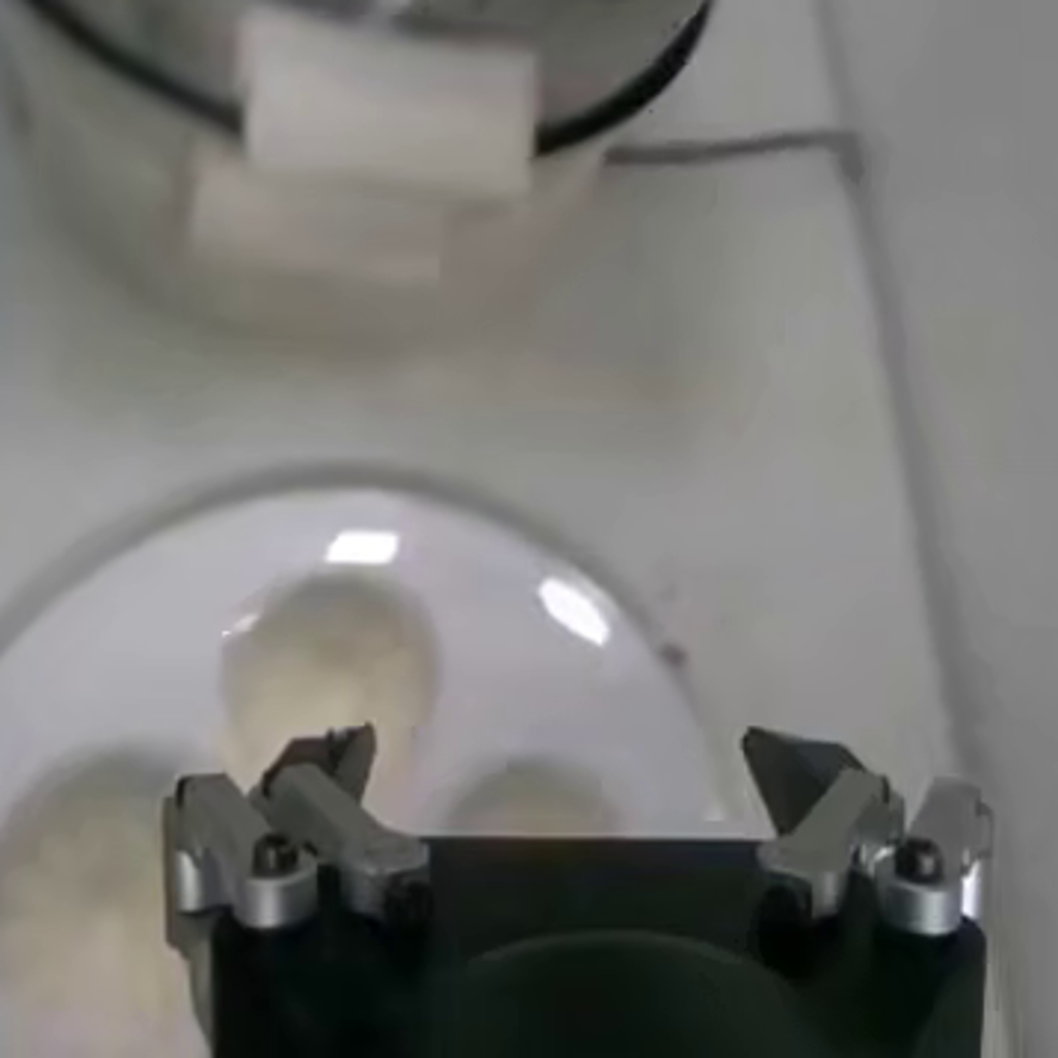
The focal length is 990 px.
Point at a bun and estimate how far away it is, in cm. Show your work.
Location: (330, 656)
Endpoints: (227, 665), (430, 706)
Size in pixels = sqrt((430 - 227)^2 + (706 - 665)^2) = 207 px
Physical size: about 8.0 cm
Distance from the camera = focal length * physical size / size in pixels = 990 * 8.0 / 207 = 38.3 cm
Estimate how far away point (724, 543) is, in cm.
44.4
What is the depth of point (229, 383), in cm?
40.8
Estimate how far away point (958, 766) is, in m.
0.44
